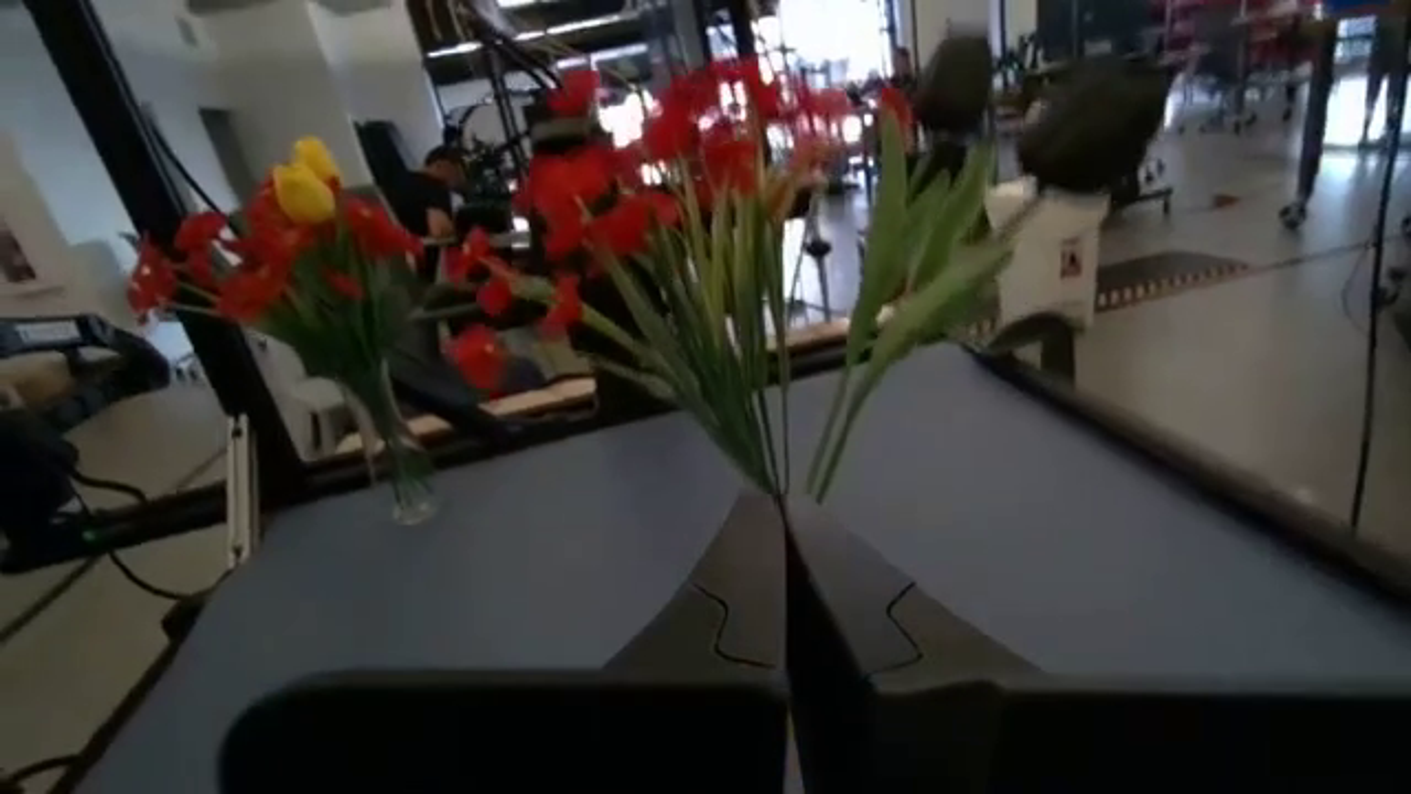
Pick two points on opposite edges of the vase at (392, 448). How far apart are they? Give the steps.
Physical size ≈ 14.6 cm
Edges: (361, 371), (421, 520)
Size in the image = √((421 - 361)² + (520 - 371)²) = 161 px
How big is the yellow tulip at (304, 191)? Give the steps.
Physical size ≈ 4.0 cm
Edges: (304, 166), (304, 223)
Size in the image = 223 - 166 = 57 px
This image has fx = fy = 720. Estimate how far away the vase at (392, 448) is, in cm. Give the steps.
Depth = focal length · physical size / size in the image = 720 · 14.6 / 161 = 65.3 cm
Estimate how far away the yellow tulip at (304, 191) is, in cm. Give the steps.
Depth = focal length · physical size / size in the image = 720 · 4.0 / 57 = 50.5 cm
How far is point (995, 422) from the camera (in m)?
0.610
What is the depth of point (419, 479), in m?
0.669
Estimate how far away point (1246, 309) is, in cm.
275.6
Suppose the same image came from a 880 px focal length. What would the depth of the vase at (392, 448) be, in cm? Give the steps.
Depth = focal length · physical size / size in the image = 880 · 14.6 / 161 = 79.8 cm
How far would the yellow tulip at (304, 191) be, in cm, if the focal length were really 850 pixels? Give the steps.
Depth = focal length · physical size / size in the image = 850 · 4.0 / 57 = 59.6 cm
